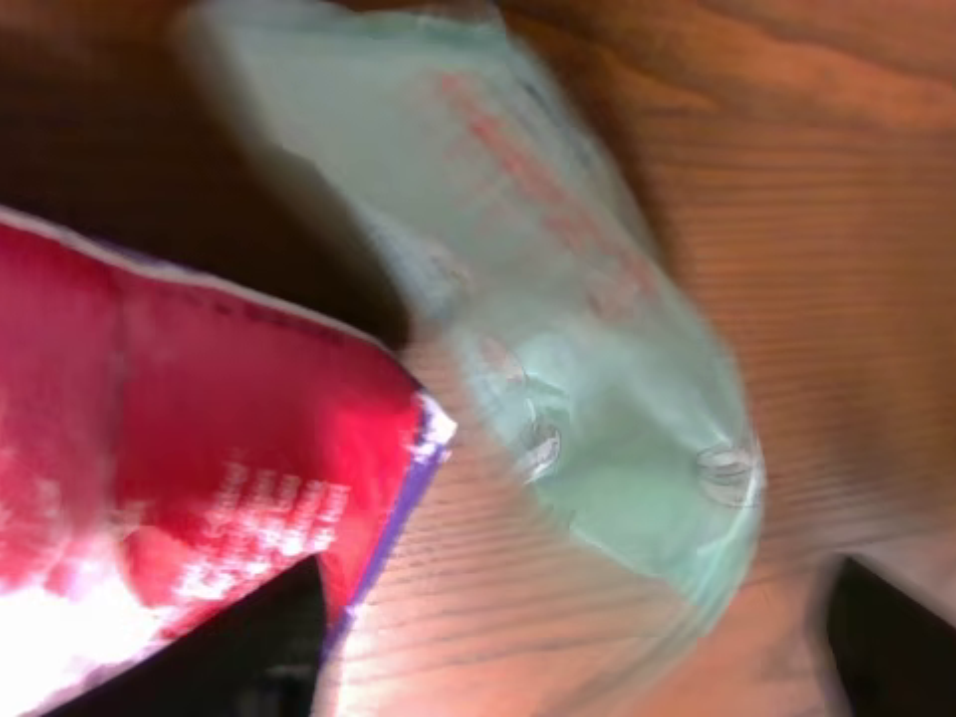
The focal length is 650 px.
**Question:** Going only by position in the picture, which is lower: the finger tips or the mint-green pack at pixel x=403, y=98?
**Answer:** the finger tips

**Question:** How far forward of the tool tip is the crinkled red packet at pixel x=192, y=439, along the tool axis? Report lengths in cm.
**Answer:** 1.0 centimetres

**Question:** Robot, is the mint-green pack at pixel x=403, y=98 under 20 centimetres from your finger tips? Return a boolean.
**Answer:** true

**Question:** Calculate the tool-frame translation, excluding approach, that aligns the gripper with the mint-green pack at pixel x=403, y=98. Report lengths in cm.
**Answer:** left 3.7 centimetres, then up 6.1 centimetres

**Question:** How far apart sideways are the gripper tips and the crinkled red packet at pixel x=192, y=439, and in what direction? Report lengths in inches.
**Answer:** left 2.2 inches

